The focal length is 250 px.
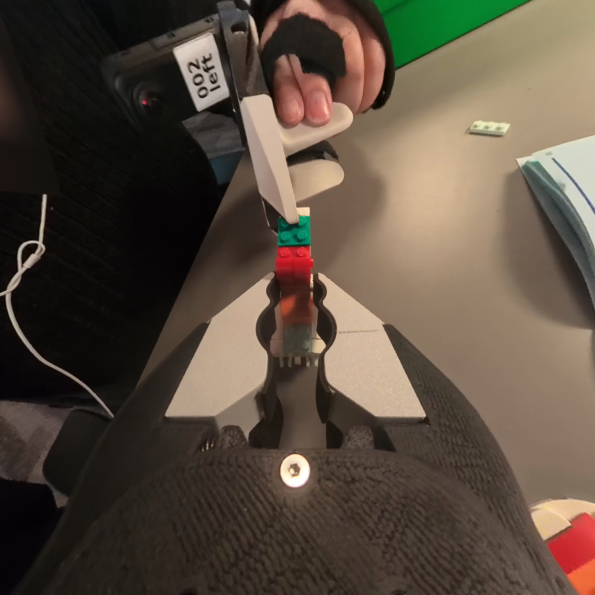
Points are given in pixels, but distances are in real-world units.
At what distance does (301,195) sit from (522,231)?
140mm

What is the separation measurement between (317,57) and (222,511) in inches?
7.18

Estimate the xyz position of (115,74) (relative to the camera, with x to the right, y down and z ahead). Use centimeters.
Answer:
(-11.5, -14.0, 15.7)

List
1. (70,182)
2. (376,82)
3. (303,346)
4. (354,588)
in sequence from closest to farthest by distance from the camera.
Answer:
(354,588) → (303,346) → (376,82) → (70,182)

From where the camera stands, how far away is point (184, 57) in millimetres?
168

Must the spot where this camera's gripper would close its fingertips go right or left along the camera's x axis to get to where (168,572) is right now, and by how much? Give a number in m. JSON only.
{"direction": "left", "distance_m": 0.020}

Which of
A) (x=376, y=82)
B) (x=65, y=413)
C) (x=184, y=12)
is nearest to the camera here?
(x=376, y=82)

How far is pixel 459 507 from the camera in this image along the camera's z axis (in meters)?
0.04

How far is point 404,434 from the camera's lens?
2.37 inches

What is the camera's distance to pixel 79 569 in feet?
0.13

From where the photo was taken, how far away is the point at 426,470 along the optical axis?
0.165 feet

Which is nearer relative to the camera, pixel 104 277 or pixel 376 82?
pixel 376 82

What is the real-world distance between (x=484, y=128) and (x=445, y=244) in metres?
0.11

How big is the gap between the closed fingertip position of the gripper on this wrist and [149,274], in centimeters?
16.1

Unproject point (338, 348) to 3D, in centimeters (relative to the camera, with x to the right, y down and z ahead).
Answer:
(1.4, 1.7, 8.4)

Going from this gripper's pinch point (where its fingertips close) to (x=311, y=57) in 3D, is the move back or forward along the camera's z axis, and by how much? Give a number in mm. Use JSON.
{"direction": "back", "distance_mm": 26}

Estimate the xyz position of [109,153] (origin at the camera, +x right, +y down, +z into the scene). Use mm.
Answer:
(-157, -120, 208)

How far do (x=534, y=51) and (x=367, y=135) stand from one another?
0.15m

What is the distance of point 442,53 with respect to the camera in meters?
0.25

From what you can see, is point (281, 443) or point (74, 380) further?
point (74, 380)

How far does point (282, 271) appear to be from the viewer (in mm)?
119

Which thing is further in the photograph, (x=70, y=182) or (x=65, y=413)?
(x=65, y=413)

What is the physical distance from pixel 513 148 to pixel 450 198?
0.06 m

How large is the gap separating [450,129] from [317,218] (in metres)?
0.13

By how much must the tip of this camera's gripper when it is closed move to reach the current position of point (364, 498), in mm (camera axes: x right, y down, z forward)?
(13, 51, -107)

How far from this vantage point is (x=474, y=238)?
16.4 cm

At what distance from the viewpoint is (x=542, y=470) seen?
0.11 m
